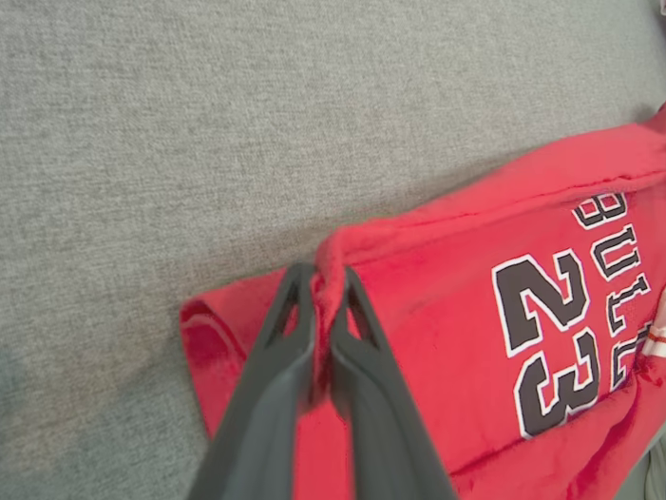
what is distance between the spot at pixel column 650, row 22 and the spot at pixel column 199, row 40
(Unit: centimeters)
45.9

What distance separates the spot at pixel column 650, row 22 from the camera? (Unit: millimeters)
434

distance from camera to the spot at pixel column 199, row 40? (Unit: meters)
0.151

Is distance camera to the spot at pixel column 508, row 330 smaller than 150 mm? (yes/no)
no

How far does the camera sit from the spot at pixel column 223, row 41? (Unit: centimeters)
15.7

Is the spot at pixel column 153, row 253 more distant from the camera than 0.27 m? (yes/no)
no

